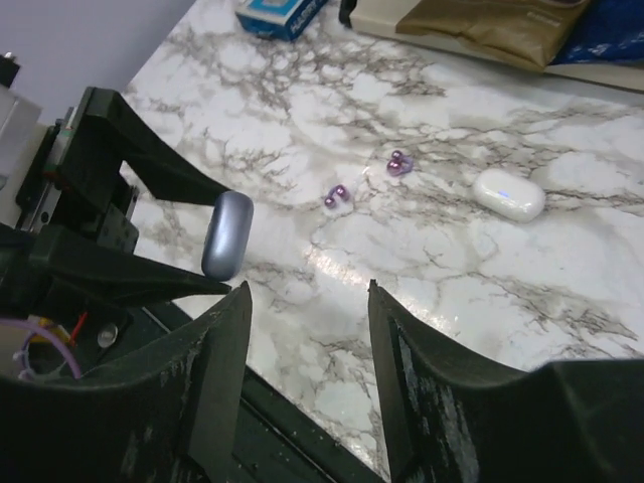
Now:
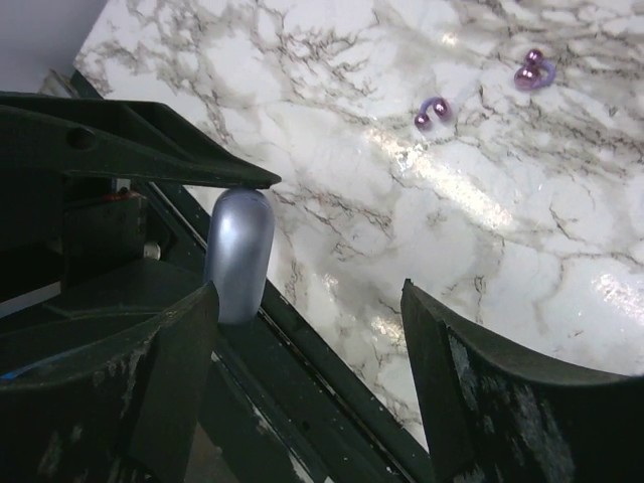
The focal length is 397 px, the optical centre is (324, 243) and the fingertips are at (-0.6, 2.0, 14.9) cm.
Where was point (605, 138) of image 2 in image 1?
[449, 200]
